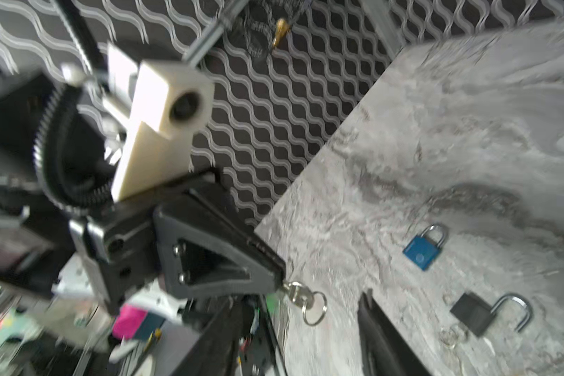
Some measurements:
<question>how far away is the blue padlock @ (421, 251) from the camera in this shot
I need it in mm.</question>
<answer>322 mm</answer>
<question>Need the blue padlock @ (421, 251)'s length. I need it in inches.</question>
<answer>2.6 in</answer>
